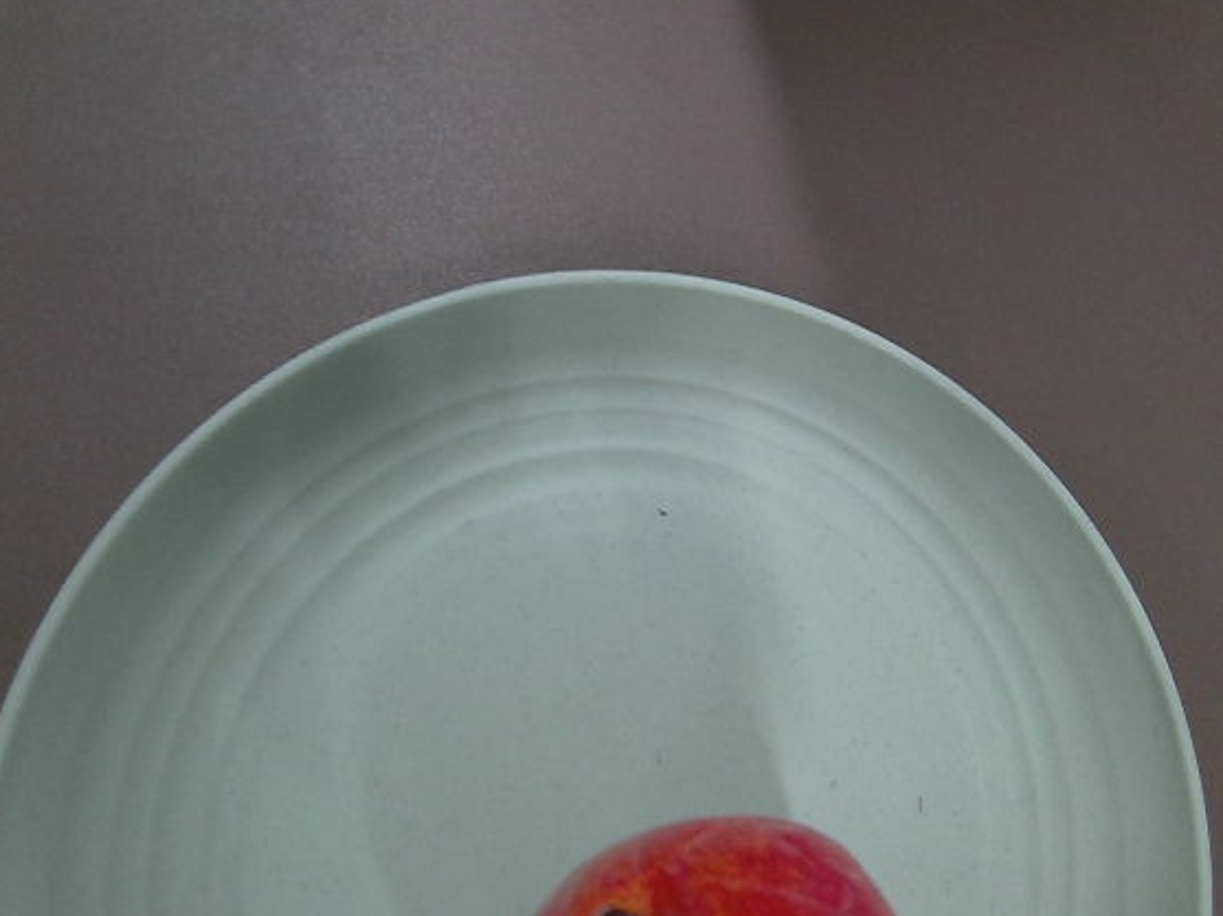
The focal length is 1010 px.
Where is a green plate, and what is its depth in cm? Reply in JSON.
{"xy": [591, 565], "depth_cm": 21.4}
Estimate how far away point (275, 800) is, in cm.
19.2
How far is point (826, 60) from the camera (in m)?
0.255
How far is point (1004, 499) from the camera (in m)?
0.218
